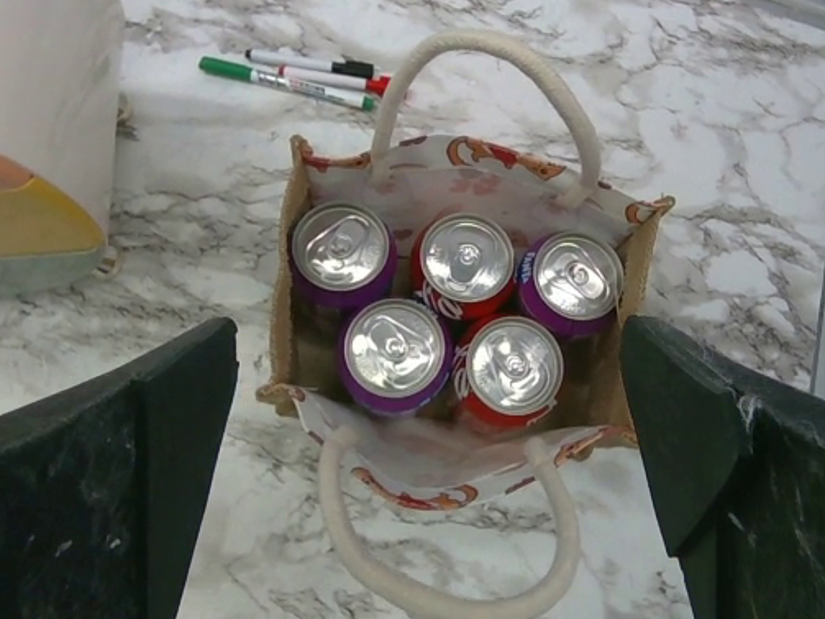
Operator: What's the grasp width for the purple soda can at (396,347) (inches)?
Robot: roughly 2.4 in
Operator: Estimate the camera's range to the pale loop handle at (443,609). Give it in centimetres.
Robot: Approximately 21.0 cm.
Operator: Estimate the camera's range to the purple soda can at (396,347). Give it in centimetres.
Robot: I'd say 35.0 cm.
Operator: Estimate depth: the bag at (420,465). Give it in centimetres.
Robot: Depth: 37.6 cm.
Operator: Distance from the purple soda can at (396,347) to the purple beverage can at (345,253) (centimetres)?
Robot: About 6.0 cm, straight-line.
